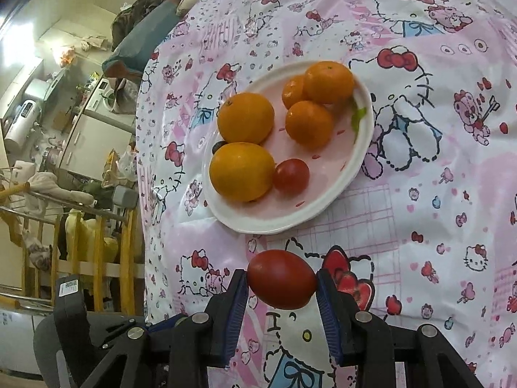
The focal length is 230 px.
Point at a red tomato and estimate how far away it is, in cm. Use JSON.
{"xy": [291, 174], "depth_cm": 18.5}
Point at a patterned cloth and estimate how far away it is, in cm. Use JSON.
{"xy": [455, 230], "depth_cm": 11.6}
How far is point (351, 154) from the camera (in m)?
0.167
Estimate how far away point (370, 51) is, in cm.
17.3
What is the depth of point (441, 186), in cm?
12.6
